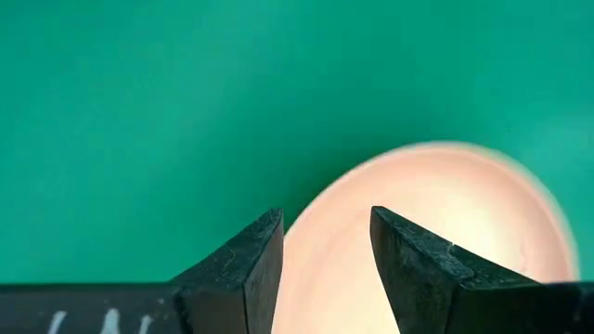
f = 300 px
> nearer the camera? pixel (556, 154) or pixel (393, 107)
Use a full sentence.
When pixel (556, 154) and pixel (393, 107) are compared by distance to the camera, the closer is pixel (393, 107).
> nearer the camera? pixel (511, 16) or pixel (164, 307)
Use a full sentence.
When pixel (511, 16) and pixel (164, 307) are compared by distance to the camera, the closer is pixel (164, 307).
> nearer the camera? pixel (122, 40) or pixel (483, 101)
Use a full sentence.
When pixel (122, 40) and pixel (483, 101) are compared by distance to the camera, the closer is pixel (122, 40).
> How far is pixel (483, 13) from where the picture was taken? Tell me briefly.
Pixel (483, 13) has a depth from the camera of 21.1 centimeters.
